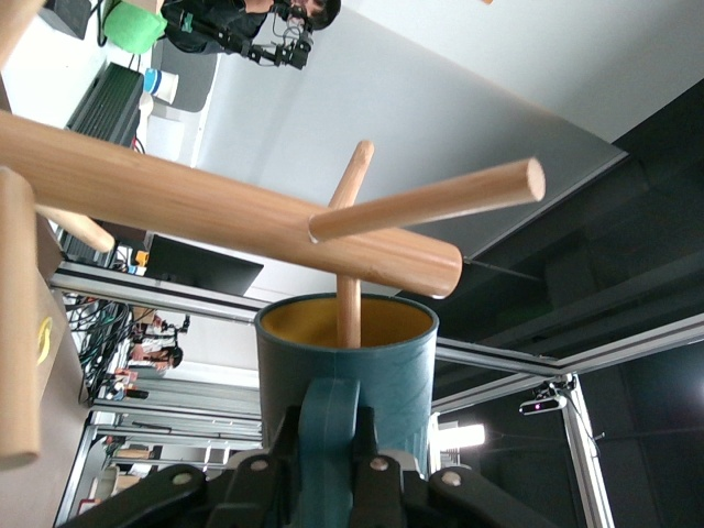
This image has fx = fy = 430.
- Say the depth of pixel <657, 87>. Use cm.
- Approx. 240 cm.
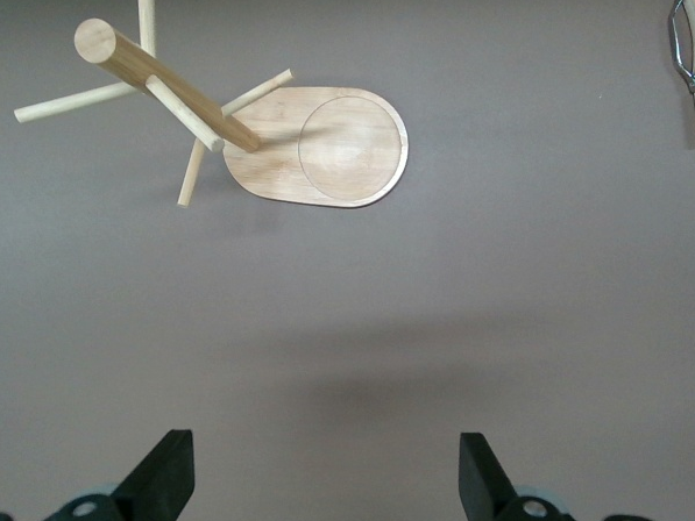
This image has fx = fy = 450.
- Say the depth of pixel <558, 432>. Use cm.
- Approx. 53 cm.
